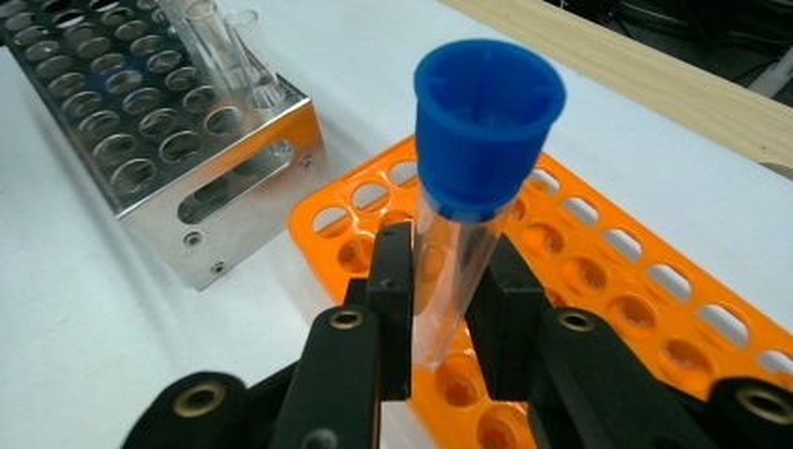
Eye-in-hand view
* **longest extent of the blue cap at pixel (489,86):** 21 mm
